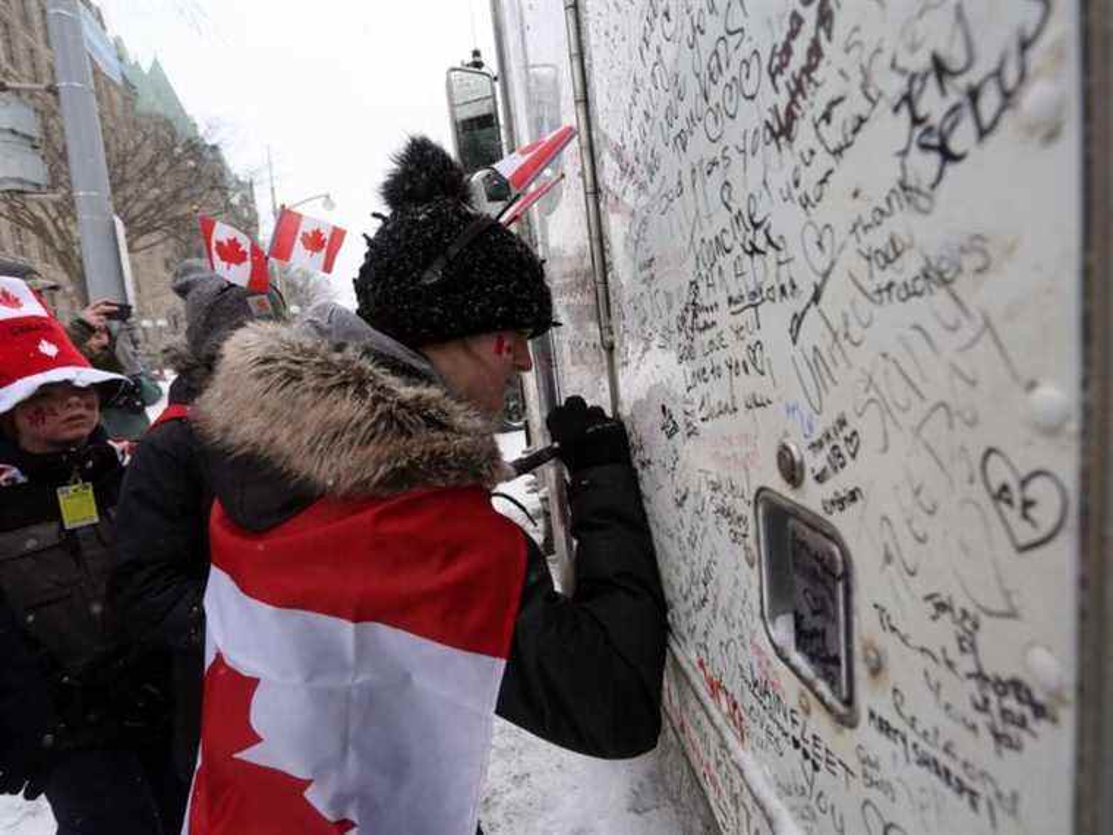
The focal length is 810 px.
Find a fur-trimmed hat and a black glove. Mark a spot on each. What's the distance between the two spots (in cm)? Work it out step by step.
Fur-trimmed hat: pixel (445, 260), depth: about 111.4 cm
Black glove: pixel (587, 435), depth: about 131.5 cm
Difference in the image plane: about 32.1 cm
Depth difference = 131.5 - 111.4 = 20.1 cm
Straight-line distance = sqrt(difference in the image plane^2 + depth difference^2) = sqrt(32.1^2 + 20.1^2) = 37.9 cm
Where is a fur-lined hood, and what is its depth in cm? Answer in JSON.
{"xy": [341, 418], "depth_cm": 97.6}
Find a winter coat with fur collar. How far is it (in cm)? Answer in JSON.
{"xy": [431, 444], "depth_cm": 98.9}
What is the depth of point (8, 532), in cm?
143.1
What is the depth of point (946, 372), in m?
0.57
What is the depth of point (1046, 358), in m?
0.49
